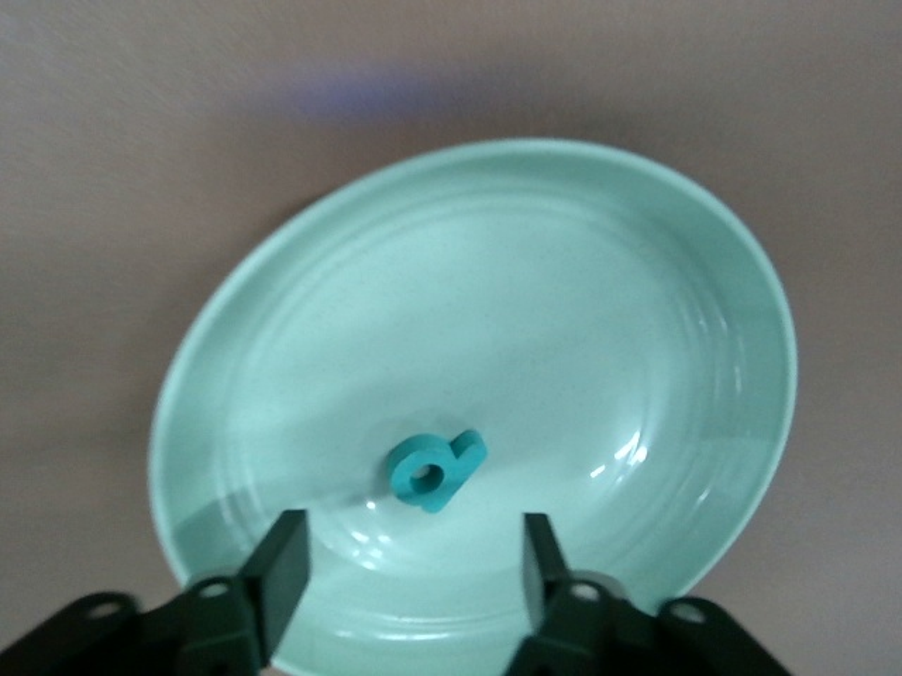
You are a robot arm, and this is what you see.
**Question:** If we only count the gripper's forward direction, how far is the plate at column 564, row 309 from the fingertips?
**Answer:** 15 mm

**Question:** How far left/right must the TCP travel to sit in line with the plate?
**Answer:** 45 mm right

**Question:** From the hand camera, give the plate's vertical offset from the gripper centerline.
**Answer:** 68 mm up

